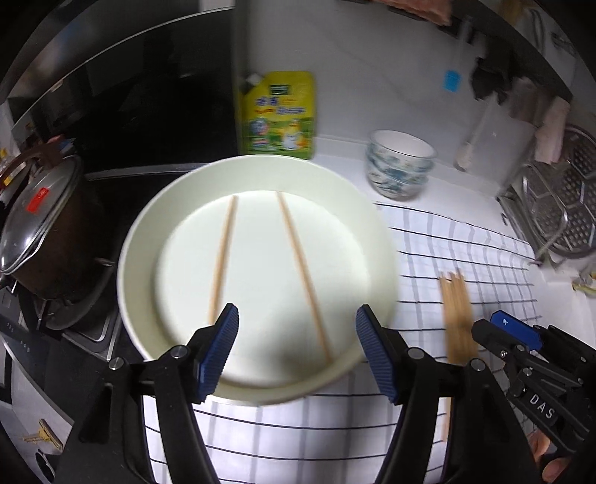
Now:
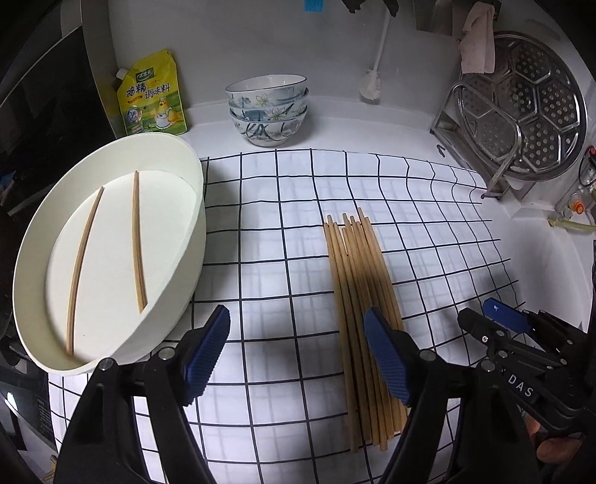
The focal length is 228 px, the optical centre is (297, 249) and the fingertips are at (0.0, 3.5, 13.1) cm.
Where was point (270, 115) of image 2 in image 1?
[409, 177]
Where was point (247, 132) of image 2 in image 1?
[383, 184]
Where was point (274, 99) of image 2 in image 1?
[417, 166]
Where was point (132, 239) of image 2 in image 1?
[294, 261]
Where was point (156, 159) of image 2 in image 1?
[308, 188]
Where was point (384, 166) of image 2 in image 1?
[473, 235]
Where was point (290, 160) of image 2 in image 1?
[414, 218]
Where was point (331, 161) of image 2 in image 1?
[441, 225]
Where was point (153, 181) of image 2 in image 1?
[301, 207]
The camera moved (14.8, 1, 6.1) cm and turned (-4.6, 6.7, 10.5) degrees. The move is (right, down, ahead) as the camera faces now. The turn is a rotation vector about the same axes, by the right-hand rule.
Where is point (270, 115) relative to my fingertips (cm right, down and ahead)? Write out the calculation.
In image 1: (409, 177)
Lens distortion: too large to triangulate
Estimated depth ≈ 26.0 cm
Right of the camera ≈ -3.5 cm
Down from the camera ≈ -17.6 cm
From the fingertips = (right, down, depth) - fingertips = (-3.5, -17.6, 26.0) - (0.0, 3.5, 13.1) = (-3.5, -21.1, 12.9) cm
Between the fingers? no
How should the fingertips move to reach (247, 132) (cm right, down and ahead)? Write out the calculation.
In image 1: (383, 184)
Lens distortion: too large to triangulate
Estimated depth ≈ 28.9 cm
Right of the camera ≈ -7.1 cm
Down from the camera ≈ -16.7 cm
From the fingertips = (right, down, depth) - fingertips = (-7.1, -16.7, 28.9) - (0.0, 3.5, 13.1) = (-7.1, -20.2, 15.8) cm
Between the fingers? no
